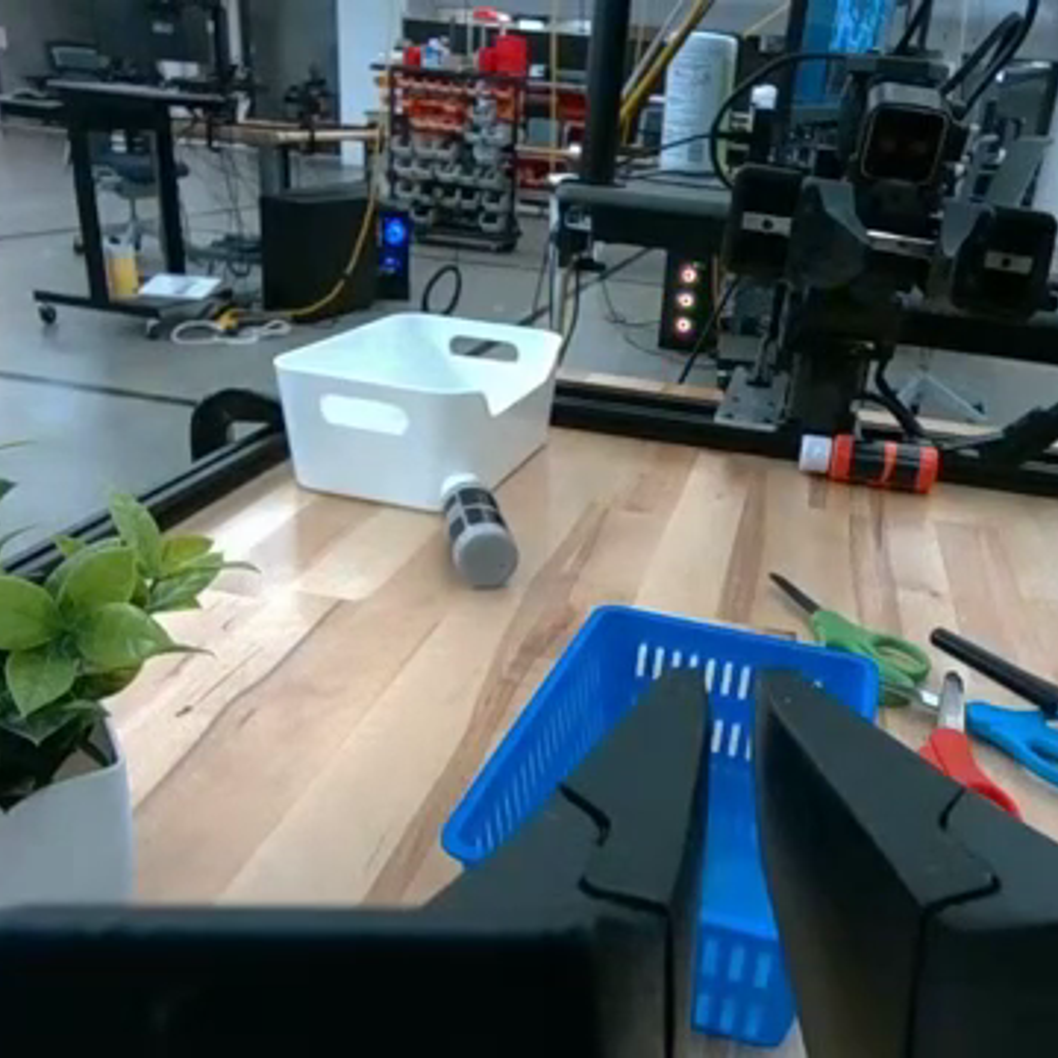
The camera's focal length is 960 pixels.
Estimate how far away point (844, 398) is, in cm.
73.3
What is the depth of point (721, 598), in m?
0.529
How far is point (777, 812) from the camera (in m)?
0.094
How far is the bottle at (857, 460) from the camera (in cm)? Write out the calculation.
Physical size ≈ 9.9 cm
Edge pixels: (800, 454), (934, 469)
Size in pixels = sqrt((934 - 800)^2 + (469 - 454)^2) = 135 px
Depth = focal length * physical size / size in pixels = 960 * 9.9 / 135 = 70.4 cm
